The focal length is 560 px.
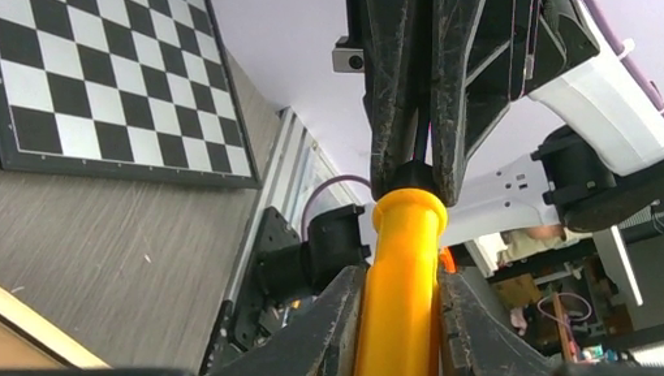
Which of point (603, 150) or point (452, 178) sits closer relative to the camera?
point (452, 178)

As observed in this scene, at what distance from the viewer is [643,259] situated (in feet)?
14.09

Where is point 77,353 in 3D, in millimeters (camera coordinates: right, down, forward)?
(-176, 116, 412)

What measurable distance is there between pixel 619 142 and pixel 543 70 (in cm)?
15.7

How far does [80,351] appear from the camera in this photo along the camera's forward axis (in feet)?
1.36

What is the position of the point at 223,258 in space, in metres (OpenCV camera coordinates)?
(-0.114, 0.076, 0.618)

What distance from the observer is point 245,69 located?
845 millimetres

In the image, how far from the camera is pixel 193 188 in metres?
0.62

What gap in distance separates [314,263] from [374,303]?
0.49 meters

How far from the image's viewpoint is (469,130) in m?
0.19

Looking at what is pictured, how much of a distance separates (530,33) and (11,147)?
1.218ft

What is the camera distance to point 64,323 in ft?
1.42

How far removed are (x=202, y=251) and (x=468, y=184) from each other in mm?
278

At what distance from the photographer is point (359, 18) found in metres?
0.21

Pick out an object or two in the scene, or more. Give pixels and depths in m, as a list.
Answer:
- screwdriver [400, 336]: 0.110 m

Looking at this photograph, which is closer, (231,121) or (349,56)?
(349,56)

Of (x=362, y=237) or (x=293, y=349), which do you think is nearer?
(x=293, y=349)

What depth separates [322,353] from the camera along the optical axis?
0.09 metres
